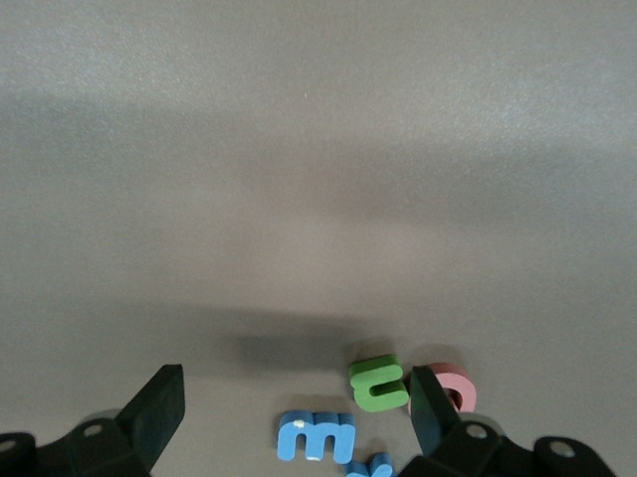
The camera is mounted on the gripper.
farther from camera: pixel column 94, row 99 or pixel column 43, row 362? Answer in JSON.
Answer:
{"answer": "pixel column 43, row 362"}
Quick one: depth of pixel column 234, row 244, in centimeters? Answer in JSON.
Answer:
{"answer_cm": 16.2}
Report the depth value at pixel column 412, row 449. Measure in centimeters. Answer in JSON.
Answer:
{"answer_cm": 19.5}
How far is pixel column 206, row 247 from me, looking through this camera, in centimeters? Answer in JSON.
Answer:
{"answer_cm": 16.2}
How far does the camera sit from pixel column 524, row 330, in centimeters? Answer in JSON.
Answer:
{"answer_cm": 17.7}
